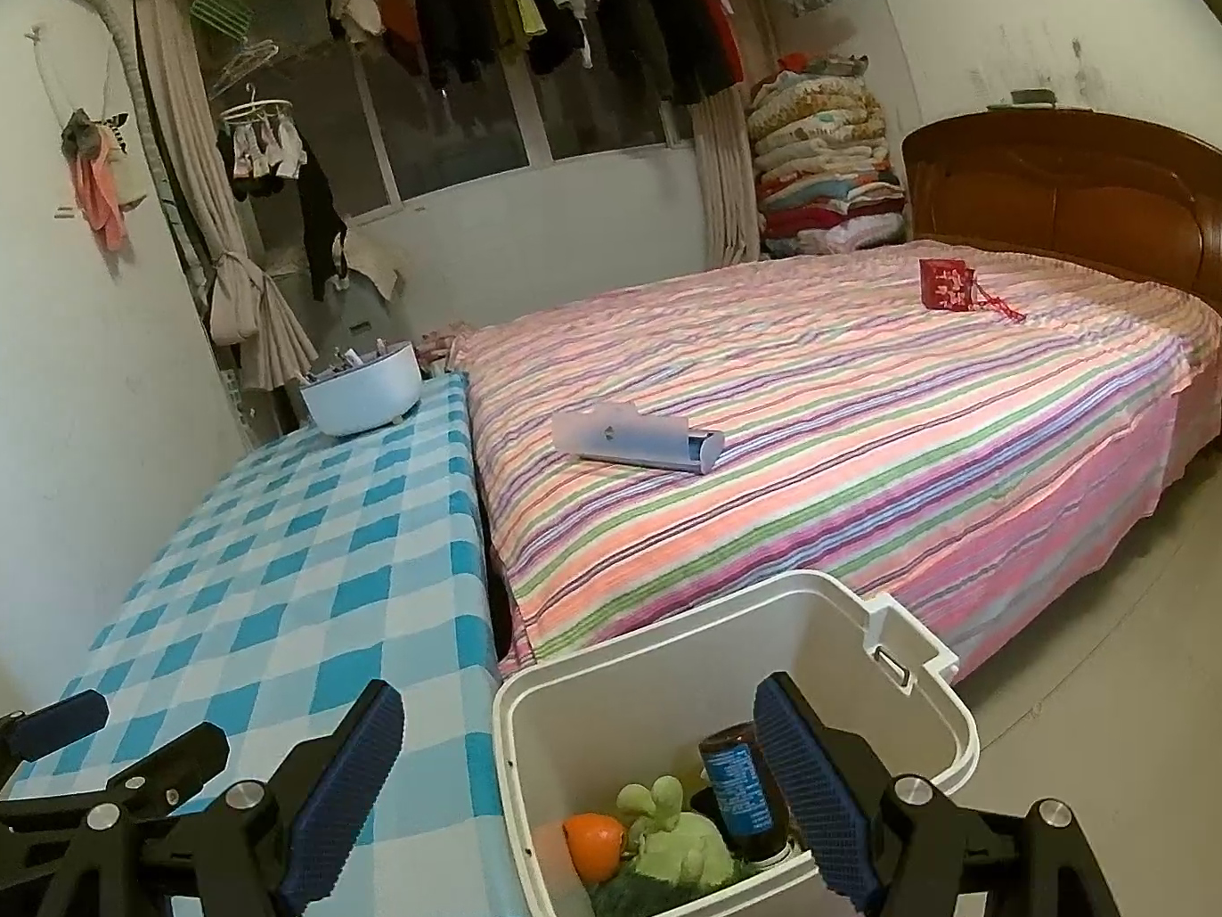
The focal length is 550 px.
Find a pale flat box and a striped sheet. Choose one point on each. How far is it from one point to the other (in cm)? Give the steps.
Pale flat box: at (638, 440), depth ~ 46.7 cm
Striped sheet: at (847, 449), depth ~ 44.4 cm
Offset in the image plane ~ 18.9 cm
Depth offset = 46.7 - 44.4 = 2.3 cm
Distance = sqrt(offset in the image plane**2 + depth offset**2) = sqrt(18.9**2 + 2.3**2) = 19.0 cm
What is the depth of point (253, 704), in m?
0.345
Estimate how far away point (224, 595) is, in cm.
51.6
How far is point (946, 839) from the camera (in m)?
0.062
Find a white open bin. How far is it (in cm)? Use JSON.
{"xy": [927, 716], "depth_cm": 22.4}
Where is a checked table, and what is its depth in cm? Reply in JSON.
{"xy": [295, 574], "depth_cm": 51.2}
